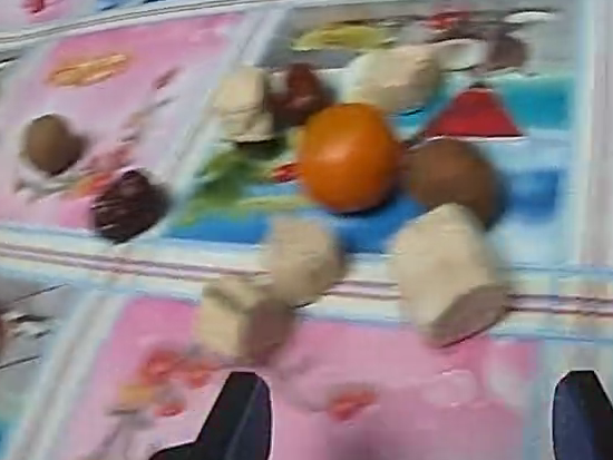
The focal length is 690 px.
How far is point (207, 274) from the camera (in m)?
0.20
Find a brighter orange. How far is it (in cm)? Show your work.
Position in the image: (350, 149)
Edge pixels: (349, 103), (349, 213)
Apparent size = 213 - 103 = 110 px
Physical size ≈ 3.1 cm
Depth = focal length * physical size / apparent size = 690 * 3.1 / 110 = 19.4 cm
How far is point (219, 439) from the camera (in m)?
0.10
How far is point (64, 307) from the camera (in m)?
0.20
